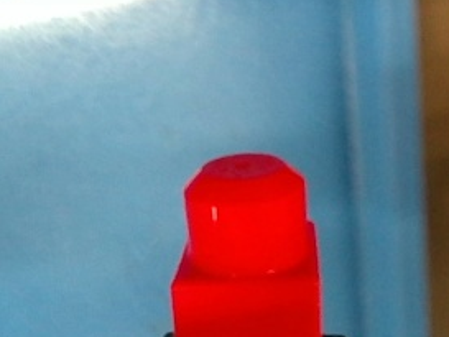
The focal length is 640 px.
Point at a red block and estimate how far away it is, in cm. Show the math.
Pixel: (245, 288)
Endpoints: (173, 297), (319, 292)
Size in pixels = √((319 − 173)² + (297 − 292)²) = 146 px
Actual size ≈ 3.1 cm
Depth = focal length × actual size / size in pixels = 640 × 3.1 / 146 = 13.6 cm
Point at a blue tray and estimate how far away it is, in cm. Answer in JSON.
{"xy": [4, 69], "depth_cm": 27.9}
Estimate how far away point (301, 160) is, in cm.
30.1
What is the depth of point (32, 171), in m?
0.293
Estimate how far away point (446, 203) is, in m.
0.315
